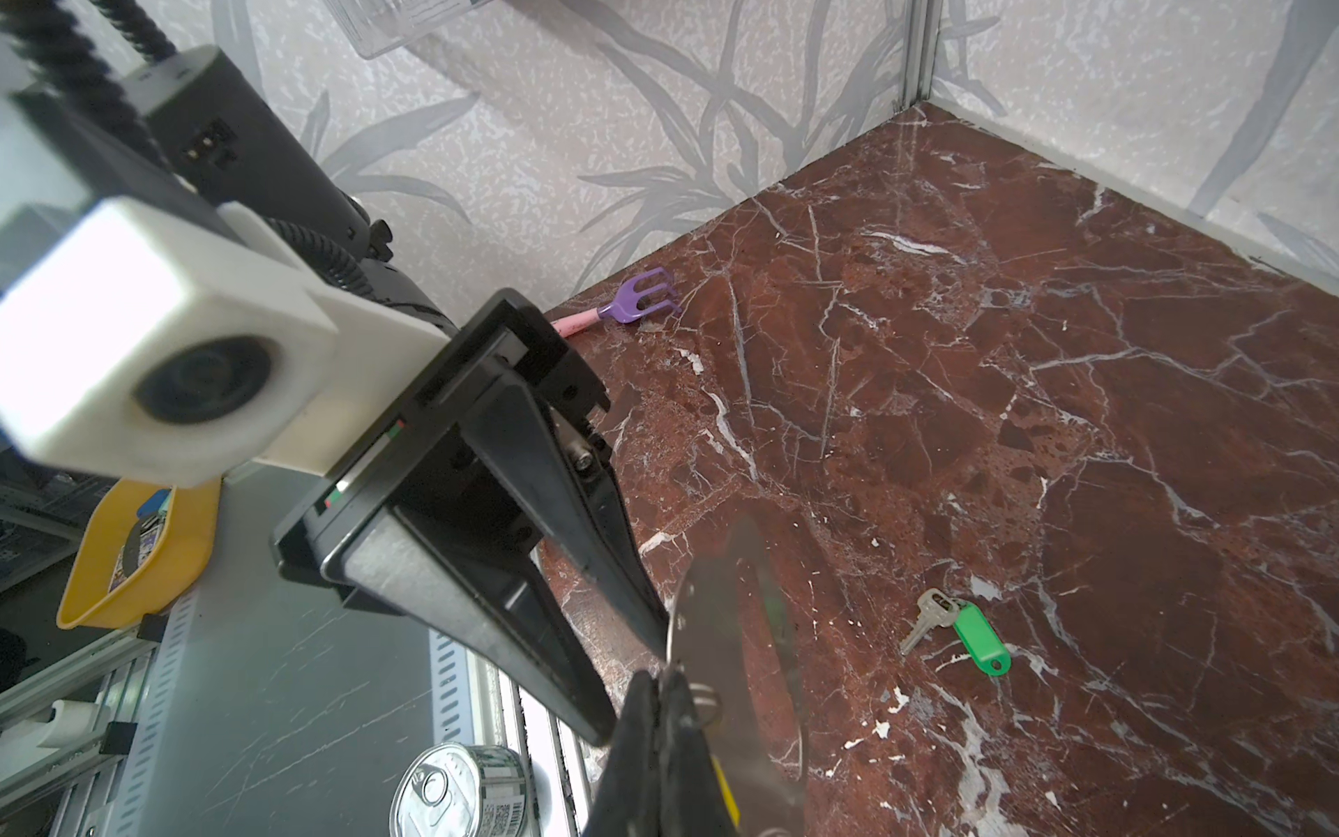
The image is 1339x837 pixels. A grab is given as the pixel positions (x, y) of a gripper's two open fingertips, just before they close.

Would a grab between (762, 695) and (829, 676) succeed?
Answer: Yes

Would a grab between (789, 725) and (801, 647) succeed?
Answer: No

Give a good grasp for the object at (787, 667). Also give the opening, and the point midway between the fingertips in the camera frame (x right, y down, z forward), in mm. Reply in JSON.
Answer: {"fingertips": [[771, 687], [816, 685]], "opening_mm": 34, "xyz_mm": [107, 188, 358]}

